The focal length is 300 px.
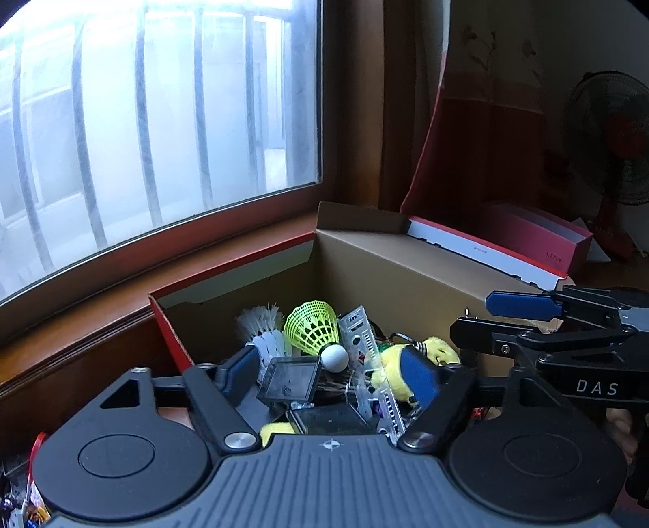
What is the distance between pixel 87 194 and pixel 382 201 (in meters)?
0.563

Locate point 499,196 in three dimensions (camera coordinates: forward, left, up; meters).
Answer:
(0.719, -0.456, 0.223)

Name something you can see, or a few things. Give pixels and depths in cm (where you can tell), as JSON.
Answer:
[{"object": "yellow plush toy", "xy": [395, 366]}, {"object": "open cardboard box", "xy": [405, 268], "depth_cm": 34.0}, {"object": "small dark square-framed case", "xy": [289, 382], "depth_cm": 28.7}, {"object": "neon-yellow plastic shuttlecock", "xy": [312, 327], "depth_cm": 32.6}, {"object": "perforated silver metal plate", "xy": [364, 349], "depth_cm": 30.4}]

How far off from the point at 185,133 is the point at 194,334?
388 mm

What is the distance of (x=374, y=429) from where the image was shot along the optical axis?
239 millimetres

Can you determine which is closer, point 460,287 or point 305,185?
point 460,287

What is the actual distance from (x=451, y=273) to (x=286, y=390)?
233mm

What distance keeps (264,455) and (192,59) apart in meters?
0.630

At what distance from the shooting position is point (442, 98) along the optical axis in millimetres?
477

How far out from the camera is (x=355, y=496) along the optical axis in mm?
43

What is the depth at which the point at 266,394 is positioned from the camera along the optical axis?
282 mm

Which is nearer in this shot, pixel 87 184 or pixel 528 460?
pixel 528 460

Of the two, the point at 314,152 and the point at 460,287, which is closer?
the point at 460,287

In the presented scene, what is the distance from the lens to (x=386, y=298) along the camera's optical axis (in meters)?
0.374

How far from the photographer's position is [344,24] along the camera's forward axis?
449 millimetres

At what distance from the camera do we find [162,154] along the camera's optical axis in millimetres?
463

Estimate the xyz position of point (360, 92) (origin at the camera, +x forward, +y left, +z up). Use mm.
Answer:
(508, -55, 359)

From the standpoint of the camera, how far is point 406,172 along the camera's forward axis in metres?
0.599
